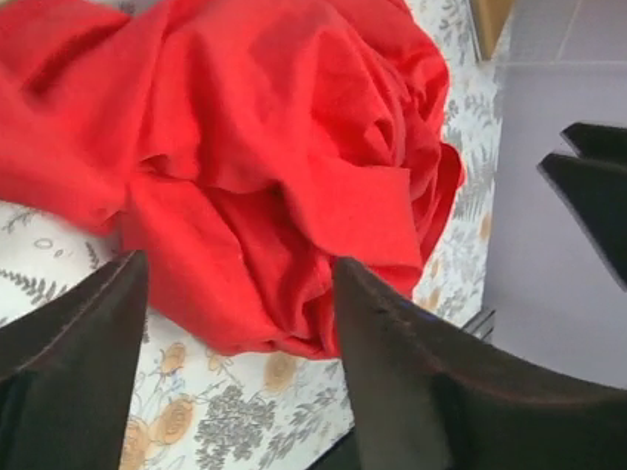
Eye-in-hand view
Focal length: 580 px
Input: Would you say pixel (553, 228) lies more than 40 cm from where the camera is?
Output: Yes
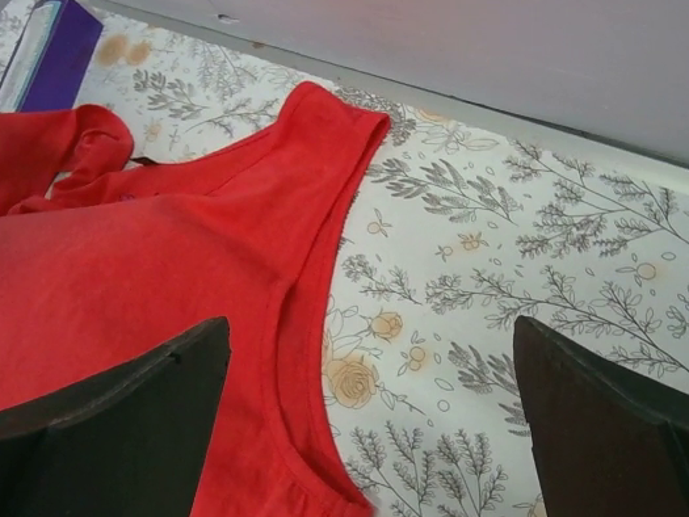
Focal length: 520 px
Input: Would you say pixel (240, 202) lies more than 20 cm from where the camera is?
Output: Yes
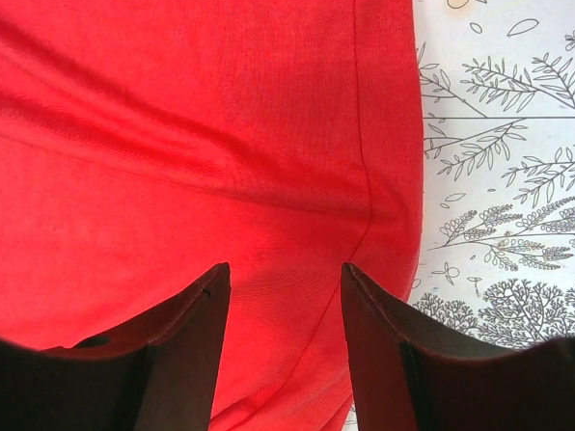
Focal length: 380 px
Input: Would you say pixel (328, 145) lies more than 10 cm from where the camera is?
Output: Yes
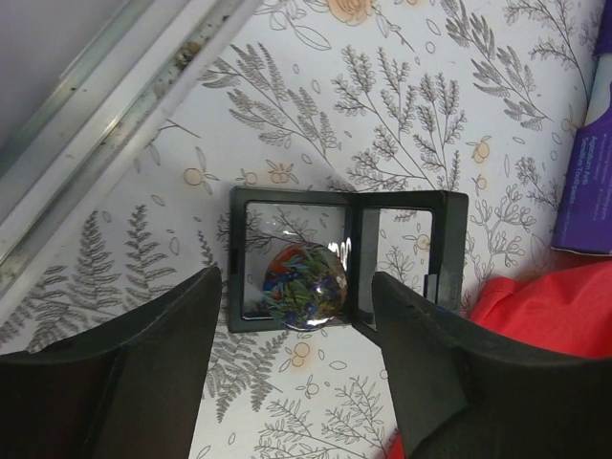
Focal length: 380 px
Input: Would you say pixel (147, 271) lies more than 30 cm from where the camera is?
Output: No
